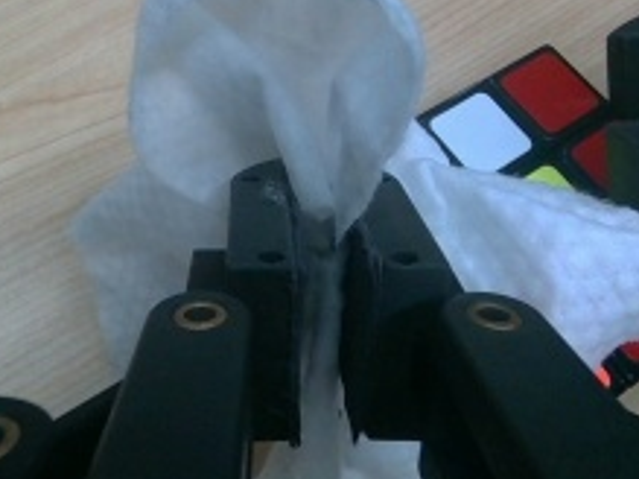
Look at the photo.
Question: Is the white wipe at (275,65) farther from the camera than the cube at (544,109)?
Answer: Nope.

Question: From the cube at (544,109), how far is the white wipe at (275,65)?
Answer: About 5.9 centimetres.

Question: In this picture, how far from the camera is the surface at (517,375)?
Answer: About 6.2 centimetres.

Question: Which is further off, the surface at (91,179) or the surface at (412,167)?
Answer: The surface at (91,179).

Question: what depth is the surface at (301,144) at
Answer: About 8.8 centimetres.

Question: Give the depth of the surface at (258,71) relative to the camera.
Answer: About 8.6 centimetres.

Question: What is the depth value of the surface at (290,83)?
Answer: About 8.5 centimetres.

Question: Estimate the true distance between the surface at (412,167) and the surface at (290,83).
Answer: About 2.2 centimetres.

